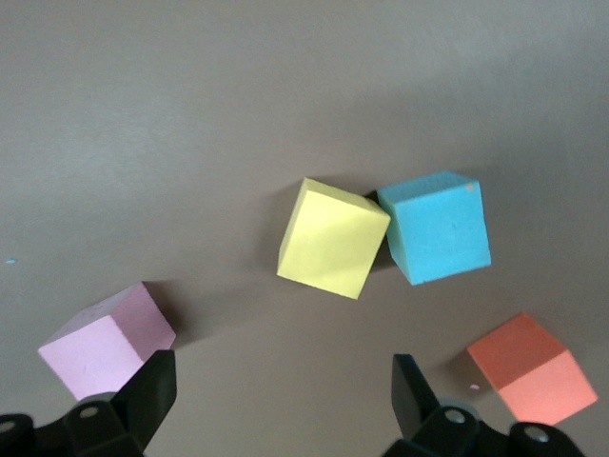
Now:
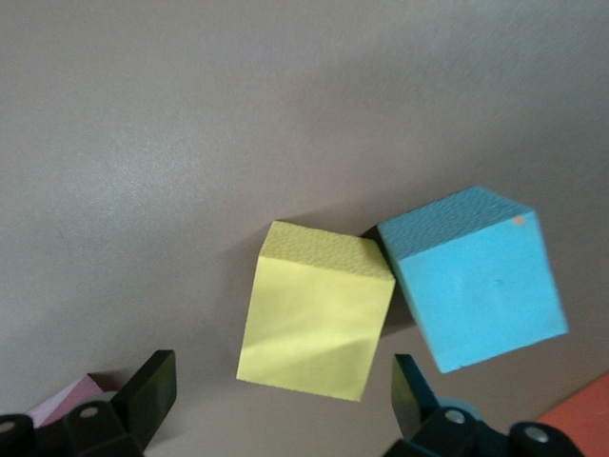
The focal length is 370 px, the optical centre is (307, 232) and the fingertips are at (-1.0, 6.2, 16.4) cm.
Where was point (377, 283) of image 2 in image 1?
[379, 217]
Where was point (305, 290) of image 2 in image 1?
[333, 216]
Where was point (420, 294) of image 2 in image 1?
[404, 228]
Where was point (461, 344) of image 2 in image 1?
[426, 264]
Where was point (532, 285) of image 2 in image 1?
[473, 230]
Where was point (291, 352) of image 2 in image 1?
[317, 259]
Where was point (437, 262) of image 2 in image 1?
[417, 208]
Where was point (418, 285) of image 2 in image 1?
[404, 221]
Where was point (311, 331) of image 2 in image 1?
[332, 245]
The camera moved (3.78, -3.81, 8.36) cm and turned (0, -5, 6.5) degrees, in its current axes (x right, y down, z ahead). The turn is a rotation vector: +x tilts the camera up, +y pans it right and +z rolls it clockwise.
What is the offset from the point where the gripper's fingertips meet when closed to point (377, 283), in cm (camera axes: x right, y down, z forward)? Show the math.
Same point in image 1: (379, 217)
Lens distortion: small
Corrected for the turn = (379, 217) rotated by (0, 5, -6.5) degrees = (411, 207)
Parallax in y = 207 - 283 = -76 px
Pixels from centre = 207 - 232 = -25 px
Depth = (focal length * move down - pixels from centre * move ahead) / parallax = (370 * (-3.81) - (-25) * 8.36) / (-76) = (-1409.7 - (-209)) / (-76) = -1200.7 / (-76) = 15.8 cm
Right of the camera = (x - centre x) * depth / focal length = (377 - 307) * 15.8 / 370 = 3.0 cm
Down from the camera = (y - centre y) * depth / focal length = (283 - 232) * 15.8 / 370 = 2.2 cm
Offset = (right, down, depth) - fingertips = (3.0, 2.2, 15.8) - (-1.0, 6.2, 16.4) = (4.0, -4.0, -0.6) cm
If I closed now, would that point be between the fingertips? no
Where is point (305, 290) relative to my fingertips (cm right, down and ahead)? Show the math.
Same point in image 1: (333, 216)
Lens distortion: small
Corrected for the turn = (333, 216) rotated by (0, 5, -6.5) degrees = (364, 211)
Parallax in y = 211 - 290 = -79 px
Pixels from centre = 211 - 232 = -21 px
Depth = (focal length * move down - pixels from centre * move ahead) / parallax = (370 * (-3.81) - (-21) * 8.36) / (-79) = (-1409.7 - (-175.56)) / (-79) = -1234.14 / (-79) = 15.6 cm
Right of the camera = (x - centre x) * depth / focal length = (305 - 307) * 15.6 / 370 = -0.1 cm
Down from the camera = (y - centre y) * depth / focal length = (290 - 232) * 15.6 / 370 = 2.4 cm
Offset = (right, down, depth) - fingertips = (-0.1, 2.4, 15.6) - (-1.0, 6.2, 16.4) = (0.9, -3.8, -0.8) cm
If I closed now, would that point be between the fingertips? no
